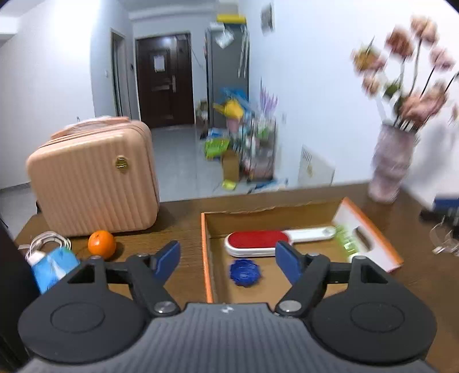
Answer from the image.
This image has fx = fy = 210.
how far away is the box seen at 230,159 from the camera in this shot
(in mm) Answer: It's 2160 mm away.
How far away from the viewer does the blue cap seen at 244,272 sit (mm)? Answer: Looks like 349 mm.
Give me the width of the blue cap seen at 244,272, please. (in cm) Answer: 5.2 cm or so.
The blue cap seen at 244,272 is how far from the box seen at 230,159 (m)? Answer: About 1.868 m apart.
